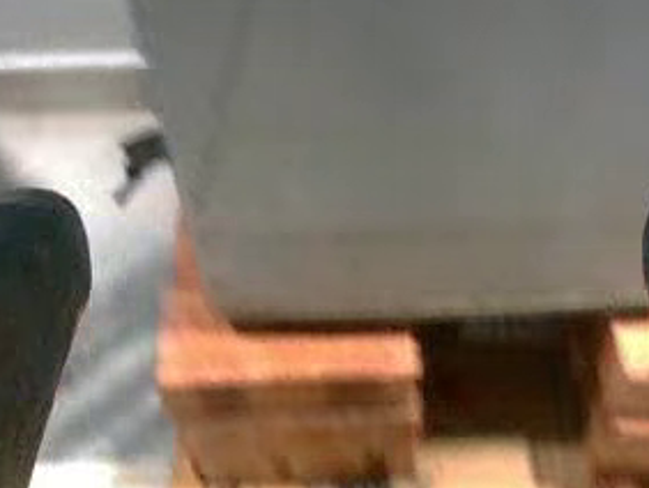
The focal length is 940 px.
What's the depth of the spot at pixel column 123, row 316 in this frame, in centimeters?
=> The camera is 100.0 centimeters from the spot at pixel column 123, row 316.
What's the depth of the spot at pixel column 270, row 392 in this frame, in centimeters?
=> The camera is 77.7 centimeters from the spot at pixel column 270, row 392.
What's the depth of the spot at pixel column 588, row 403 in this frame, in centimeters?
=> The camera is 82.5 centimeters from the spot at pixel column 588, row 403.
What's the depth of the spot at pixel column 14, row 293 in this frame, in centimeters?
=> The camera is 7.9 centimeters from the spot at pixel column 14, row 293.
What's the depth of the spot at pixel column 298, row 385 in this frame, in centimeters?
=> The camera is 76.6 centimeters from the spot at pixel column 298, row 385.
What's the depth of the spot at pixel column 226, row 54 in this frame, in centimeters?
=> The camera is 54.3 centimeters from the spot at pixel column 226, row 54.
